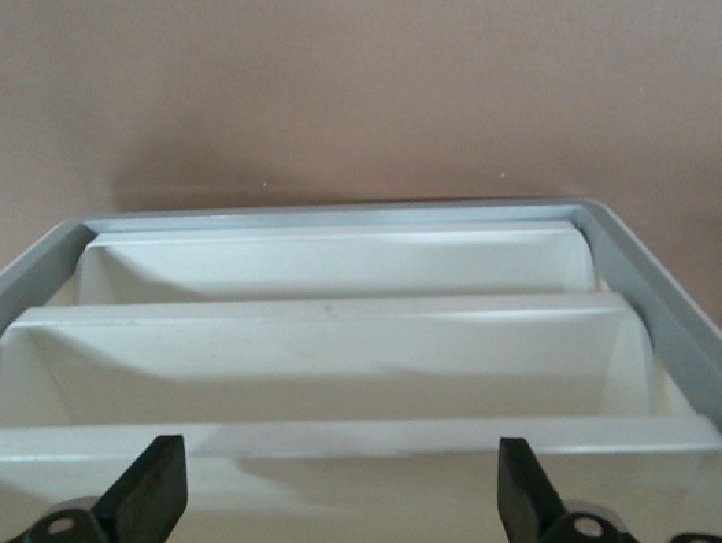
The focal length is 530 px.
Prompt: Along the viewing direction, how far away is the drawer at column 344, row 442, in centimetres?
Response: about 15.3 cm

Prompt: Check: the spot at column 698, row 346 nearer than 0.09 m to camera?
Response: no

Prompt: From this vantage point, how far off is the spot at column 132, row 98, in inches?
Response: about 10.4 in

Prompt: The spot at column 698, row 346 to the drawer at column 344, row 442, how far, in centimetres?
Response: about 12.3 cm

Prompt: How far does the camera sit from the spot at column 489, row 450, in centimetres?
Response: about 14.8 cm

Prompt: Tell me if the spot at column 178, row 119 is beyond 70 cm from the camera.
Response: no

